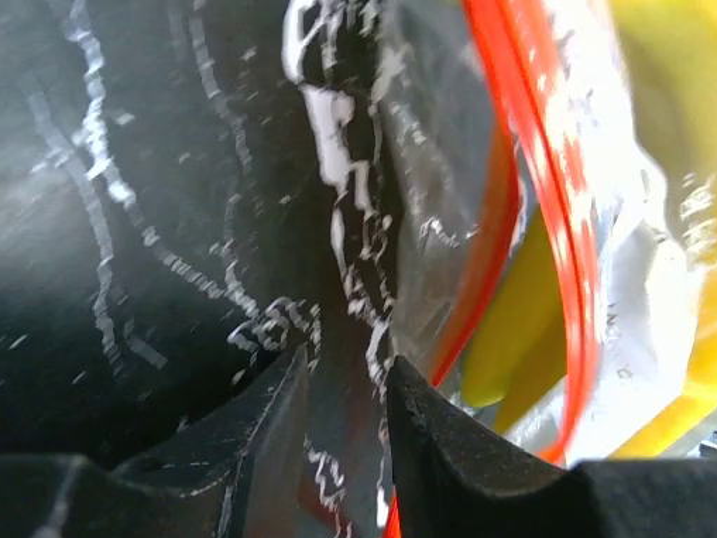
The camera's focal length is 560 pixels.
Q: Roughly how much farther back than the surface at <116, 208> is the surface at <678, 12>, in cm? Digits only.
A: 4.7
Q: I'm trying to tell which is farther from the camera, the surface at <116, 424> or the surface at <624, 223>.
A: surface at <624, 223>
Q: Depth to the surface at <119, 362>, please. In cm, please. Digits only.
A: 10.3
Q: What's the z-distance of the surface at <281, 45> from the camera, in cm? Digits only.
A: 12.3
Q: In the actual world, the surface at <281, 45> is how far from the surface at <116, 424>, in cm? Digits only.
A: 8.6
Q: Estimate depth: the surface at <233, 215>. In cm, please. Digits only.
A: 12.1
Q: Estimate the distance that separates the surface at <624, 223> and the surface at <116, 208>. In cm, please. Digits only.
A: 11.3
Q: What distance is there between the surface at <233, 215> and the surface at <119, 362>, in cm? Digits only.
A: 3.9
